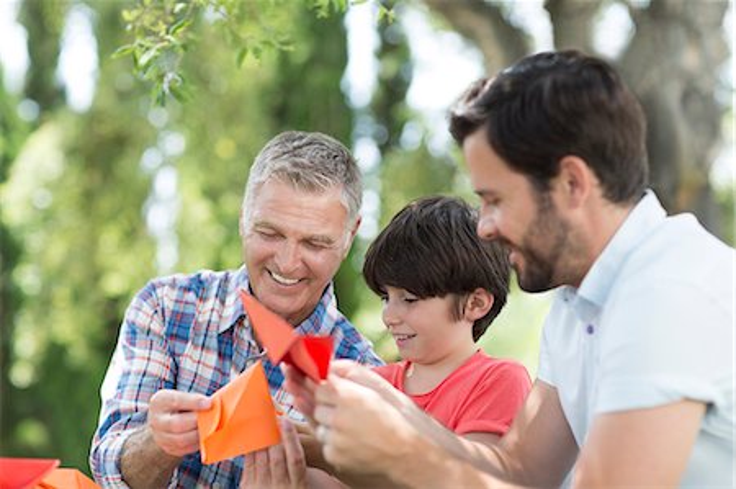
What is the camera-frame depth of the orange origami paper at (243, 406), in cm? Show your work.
Edges: (198, 438), (279, 411)
Physical size across the view ≈ 17.9 cm
Apparent size = sqrt((279 - 198)^2 + (438 - 411)^2) = 85 px
Focal length ≈ 1200 px
Depth = focal length * physical size / apparent size = 1200 * 17.9 / 85 = 252.7 cm
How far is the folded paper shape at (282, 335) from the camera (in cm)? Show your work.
Edges: (242, 305), (333, 352)
Physical size across the view ≈ 19.1 cm
Apparent size = sqrt((333 - 242)^2 + (352 - 305)^2) = 102 px
Depth = focal length * physical size / apparent size = 1200 * 19.1 / 102 = 224.7 cm
